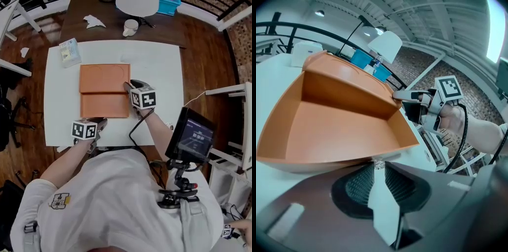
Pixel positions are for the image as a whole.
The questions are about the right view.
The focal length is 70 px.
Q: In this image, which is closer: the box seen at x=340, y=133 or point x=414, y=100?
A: The closer one is the box seen at x=340, y=133.
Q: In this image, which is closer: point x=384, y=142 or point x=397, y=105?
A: The closer one is point x=384, y=142.
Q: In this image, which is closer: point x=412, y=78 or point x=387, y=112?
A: The closer one is point x=387, y=112.
